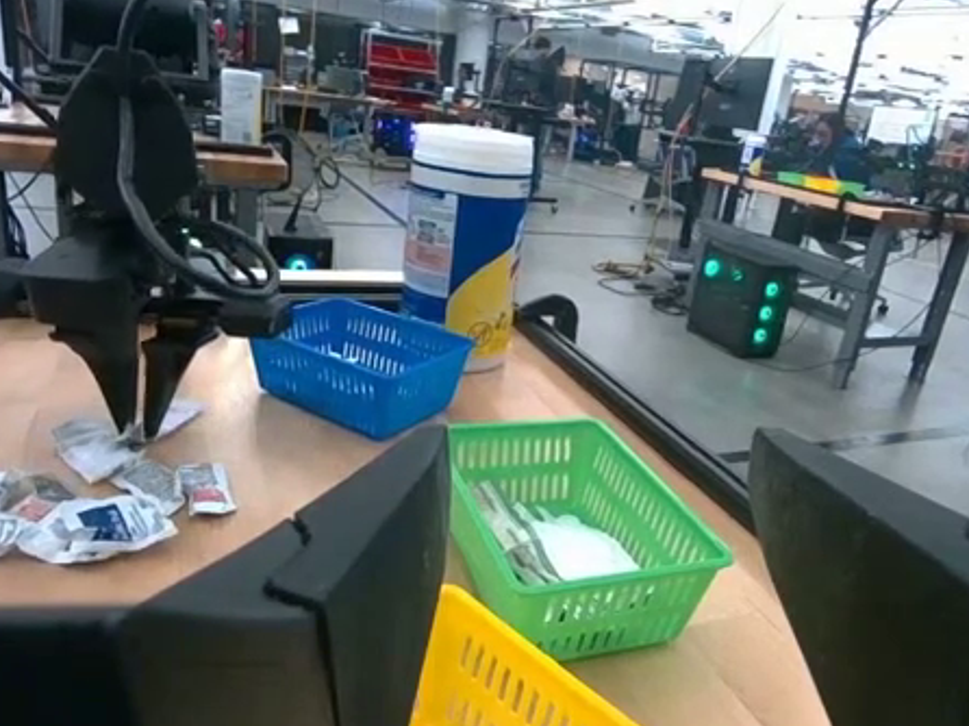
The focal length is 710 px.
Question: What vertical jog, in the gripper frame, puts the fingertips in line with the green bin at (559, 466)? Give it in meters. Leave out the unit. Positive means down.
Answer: 0.172

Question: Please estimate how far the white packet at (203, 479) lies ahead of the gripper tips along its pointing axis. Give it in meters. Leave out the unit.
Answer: 0.291

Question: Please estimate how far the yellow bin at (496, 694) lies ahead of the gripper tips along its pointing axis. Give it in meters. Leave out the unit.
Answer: 0.109

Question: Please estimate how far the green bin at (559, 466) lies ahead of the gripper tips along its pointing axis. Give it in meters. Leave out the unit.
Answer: 0.303

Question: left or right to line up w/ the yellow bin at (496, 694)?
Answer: left

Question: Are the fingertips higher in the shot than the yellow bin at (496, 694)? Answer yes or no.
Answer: yes

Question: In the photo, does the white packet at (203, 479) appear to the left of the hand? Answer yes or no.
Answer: yes

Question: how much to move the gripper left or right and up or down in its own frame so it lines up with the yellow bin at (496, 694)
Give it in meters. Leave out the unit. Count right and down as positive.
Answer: [-0.022, 0.160]

